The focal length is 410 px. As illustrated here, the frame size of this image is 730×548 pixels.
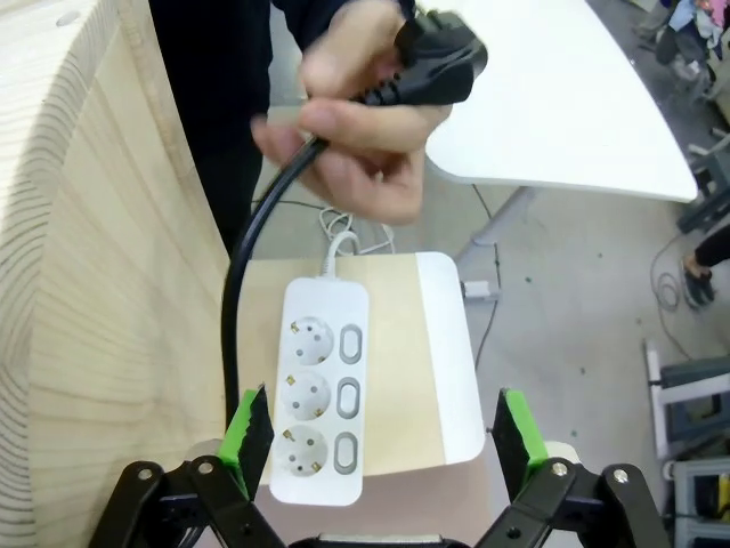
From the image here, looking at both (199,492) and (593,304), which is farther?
(593,304)

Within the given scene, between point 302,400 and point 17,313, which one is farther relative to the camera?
point 302,400

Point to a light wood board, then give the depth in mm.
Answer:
[404, 364], 351 mm

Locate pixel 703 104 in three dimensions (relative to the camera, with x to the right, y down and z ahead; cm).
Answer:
(238.5, -127.1, 200.5)

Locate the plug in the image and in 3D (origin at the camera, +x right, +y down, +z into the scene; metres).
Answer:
(440, 58), at (0.032, -0.097, 0.158)

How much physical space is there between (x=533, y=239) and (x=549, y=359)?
1.586 feet

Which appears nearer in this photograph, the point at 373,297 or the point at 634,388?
the point at 373,297

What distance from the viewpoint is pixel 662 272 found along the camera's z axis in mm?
1653

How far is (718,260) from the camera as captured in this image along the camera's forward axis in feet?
4.926

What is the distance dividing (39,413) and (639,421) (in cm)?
185.0

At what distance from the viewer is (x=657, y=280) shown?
64.11 inches

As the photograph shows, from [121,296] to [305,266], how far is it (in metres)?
0.250

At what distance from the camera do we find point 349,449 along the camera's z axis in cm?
28.8

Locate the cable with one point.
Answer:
(232, 291)

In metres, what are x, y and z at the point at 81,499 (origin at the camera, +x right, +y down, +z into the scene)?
(-0.076, 0.057, 0.081)

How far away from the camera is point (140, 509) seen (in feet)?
0.244

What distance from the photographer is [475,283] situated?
1.429 metres

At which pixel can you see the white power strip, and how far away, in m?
(323, 401), 0.296 m

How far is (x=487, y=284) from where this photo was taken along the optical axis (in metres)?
1.437

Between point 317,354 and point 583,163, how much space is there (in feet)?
1.683

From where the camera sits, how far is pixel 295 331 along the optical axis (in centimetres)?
31.2
